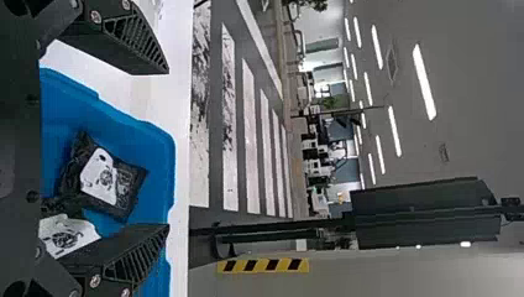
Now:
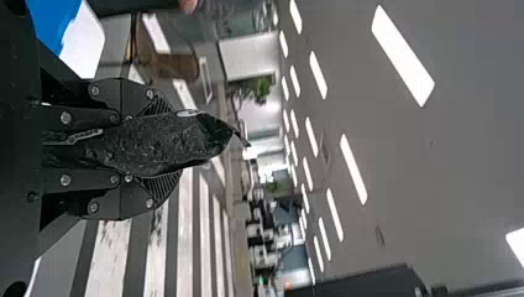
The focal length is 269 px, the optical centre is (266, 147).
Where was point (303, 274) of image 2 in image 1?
[354, 185]
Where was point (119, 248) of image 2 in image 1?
[202, 151]
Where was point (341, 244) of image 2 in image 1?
[399, 159]
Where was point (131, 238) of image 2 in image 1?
[210, 143]
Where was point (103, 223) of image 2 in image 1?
[189, 129]
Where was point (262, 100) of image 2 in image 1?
[322, 6]
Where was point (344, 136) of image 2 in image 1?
[417, 46]
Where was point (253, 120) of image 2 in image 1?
[311, 31]
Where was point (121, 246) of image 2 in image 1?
[204, 150]
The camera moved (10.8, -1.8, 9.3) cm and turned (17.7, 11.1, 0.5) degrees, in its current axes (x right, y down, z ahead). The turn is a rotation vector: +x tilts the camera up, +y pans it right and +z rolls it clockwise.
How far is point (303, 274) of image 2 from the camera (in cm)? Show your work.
In image 1: (354, 185)
Lens distortion: small
Corrected for the turn = (354, 185) rotated by (-17.7, -11.1, -0.5) degrees = (305, 272)
Disparity in x = 305 - 303 = 2 px, too small to triangulate
Depth by eye: about 1130.3 cm
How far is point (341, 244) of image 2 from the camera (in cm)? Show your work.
In image 1: (399, 159)
Lens distortion: small
Corrected for the turn = (399, 159) rotated by (-17.7, -11.1, -0.5) degrees = (345, 241)
Disparity in x = 345 - 341 = 4 px, too small to triangulate
Depth by eye: about 654.4 cm
